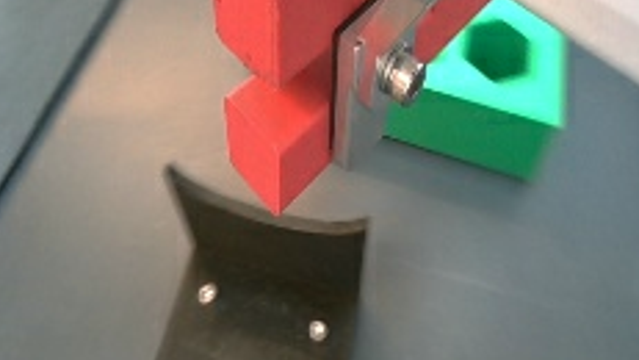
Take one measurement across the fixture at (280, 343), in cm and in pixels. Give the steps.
Physical span ≈ 11.7 cm
Opposite edges: (170, 319), (349, 358)
Span in pixels = sqrt((349 - 170)^2 + (358 - 319)^2) = 183 px
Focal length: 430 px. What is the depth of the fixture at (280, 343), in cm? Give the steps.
Distance from the camera = focal length * physical span / span in pixels = 430 * 11.7 / 183 = 27.5 cm
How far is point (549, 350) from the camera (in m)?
0.27
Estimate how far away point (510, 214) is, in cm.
31.4
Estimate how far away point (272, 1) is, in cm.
10.2
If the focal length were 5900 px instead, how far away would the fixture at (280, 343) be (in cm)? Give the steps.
Distance from the camera = focal length * physical span / span in pixels = 5900 * 11.7 / 183 = 377.2 cm
